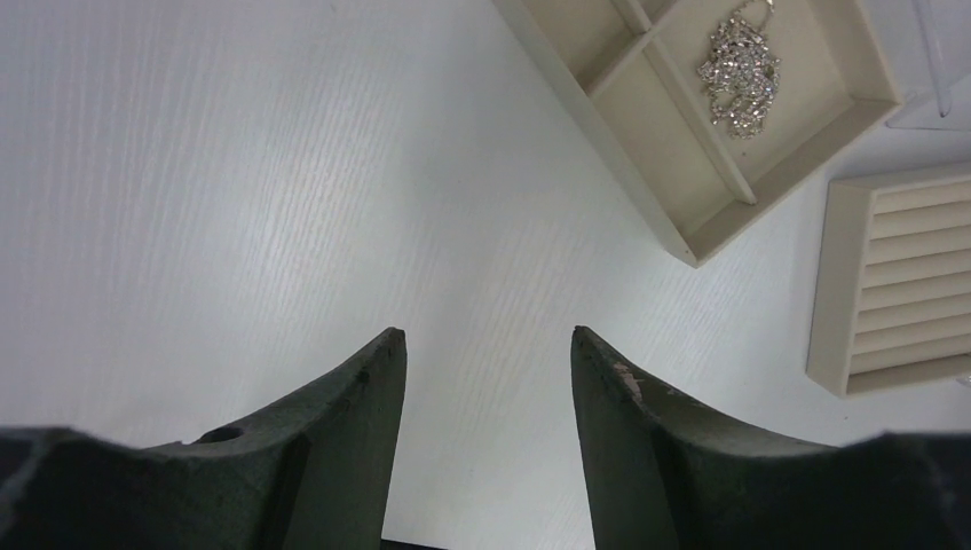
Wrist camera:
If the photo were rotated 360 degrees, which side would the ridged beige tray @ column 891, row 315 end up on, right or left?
Right

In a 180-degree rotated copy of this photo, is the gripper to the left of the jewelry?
No

